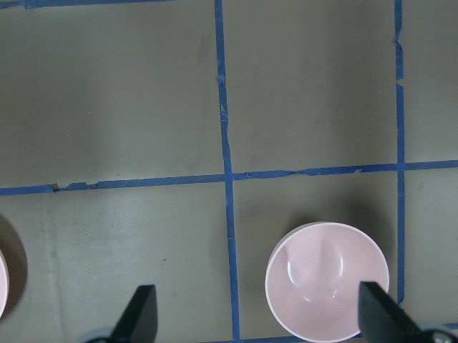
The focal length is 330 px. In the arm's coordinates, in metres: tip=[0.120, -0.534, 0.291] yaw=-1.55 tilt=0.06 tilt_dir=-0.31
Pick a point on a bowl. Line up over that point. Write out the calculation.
Bowl: pixel (327, 279)
Spot straight below the gripper: (236, 206)
Offset right in the image ~ 0.127 m
Offset up in the image ~ -0.105 m
Image right, in the arm's axes = (cos(yaw), sin(yaw)) = (cos(-1.55), sin(-1.55)) = (0.021, -1.000)
Image up, in the arm's axes = (-sin(yaw), cos(yaw)) = (1.000, 0.021)
Move = offset right * image right + offset up * image up = 0.127 * (0.021, -1.000) + (-0.105) * (1.000, 0.021) = (-0.102, -0.129) m
New position = tip + move = (0.120, -0.534) + (-0.102, -0.129) = (0.018, -0.663) m
Length of the move = sqrt((-0.102)**2 + (-0.129)**2) = 0.164 m
Lined up already (within 0.02 m)? 0.164 >= 0.02, so no
